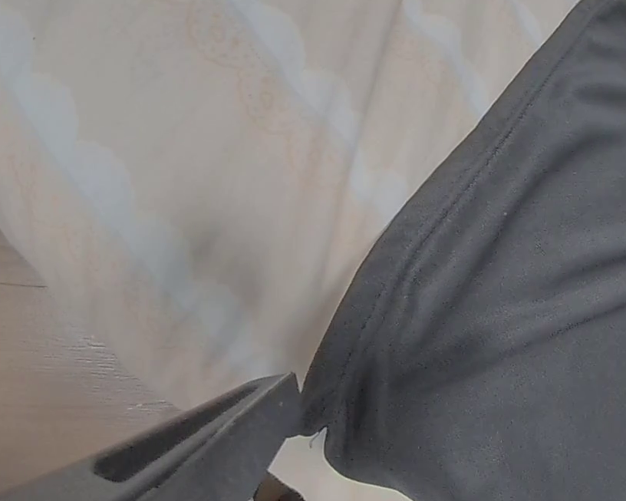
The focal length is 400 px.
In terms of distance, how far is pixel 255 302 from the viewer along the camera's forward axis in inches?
5.41

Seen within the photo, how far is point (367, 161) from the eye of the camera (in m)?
0.148

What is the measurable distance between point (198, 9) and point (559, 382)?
223 millimetres

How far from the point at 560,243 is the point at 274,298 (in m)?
0.142

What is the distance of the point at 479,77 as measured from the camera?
169mm

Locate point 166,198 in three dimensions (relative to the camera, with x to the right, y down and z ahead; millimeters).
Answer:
(-46, -15, 130)

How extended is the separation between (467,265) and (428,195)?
0.034 metres

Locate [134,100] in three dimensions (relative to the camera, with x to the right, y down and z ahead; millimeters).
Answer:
(-59, -44, 126)

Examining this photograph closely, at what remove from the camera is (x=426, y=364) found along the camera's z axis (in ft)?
0.498

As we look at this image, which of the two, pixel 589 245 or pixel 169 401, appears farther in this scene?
pixel 589 245

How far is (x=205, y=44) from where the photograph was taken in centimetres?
13.1

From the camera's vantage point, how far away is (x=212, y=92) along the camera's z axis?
0.132m

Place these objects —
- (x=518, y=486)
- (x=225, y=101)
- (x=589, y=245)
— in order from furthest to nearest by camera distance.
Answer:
(x=589, y=245)
(x=518, y=486)
(x=225, y=101)

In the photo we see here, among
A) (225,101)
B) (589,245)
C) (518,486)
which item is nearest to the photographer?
(225,101)

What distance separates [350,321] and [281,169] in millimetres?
56

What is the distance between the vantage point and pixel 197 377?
0.470ft

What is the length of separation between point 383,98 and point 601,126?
0.154 meters

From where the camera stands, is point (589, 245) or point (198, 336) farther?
point (589, 245)

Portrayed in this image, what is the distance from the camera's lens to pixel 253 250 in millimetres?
136

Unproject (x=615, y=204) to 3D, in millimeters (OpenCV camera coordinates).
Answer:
(179, -24, 192)

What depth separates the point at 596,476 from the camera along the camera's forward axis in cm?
17.4

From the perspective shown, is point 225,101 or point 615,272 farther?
point 615,272

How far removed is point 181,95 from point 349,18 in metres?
0.071
